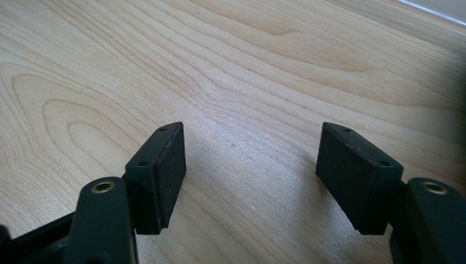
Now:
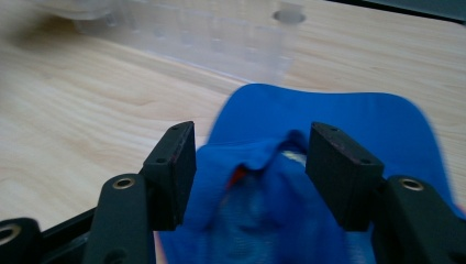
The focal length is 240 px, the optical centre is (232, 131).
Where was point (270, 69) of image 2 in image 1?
out of view
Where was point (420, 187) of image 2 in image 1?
on the gripper
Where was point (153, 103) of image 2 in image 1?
[295, 35]
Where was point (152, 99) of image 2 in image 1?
[292, 28]
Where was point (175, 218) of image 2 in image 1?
on the gripper
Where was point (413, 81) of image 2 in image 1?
out of view
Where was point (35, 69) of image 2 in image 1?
out of view
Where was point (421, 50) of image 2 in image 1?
out of view
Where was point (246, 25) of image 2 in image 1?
out of view
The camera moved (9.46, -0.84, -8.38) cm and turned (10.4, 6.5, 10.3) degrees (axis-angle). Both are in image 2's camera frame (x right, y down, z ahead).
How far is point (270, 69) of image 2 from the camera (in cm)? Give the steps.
Same point in image 1: out of view, so can't triangulate
Depth by eye ≈ 24.4 cm
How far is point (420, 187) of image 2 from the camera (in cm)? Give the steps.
Same point in image 1: it moves with the camera, so can't triangulate
Depth by eye ≈ 6.5 cm
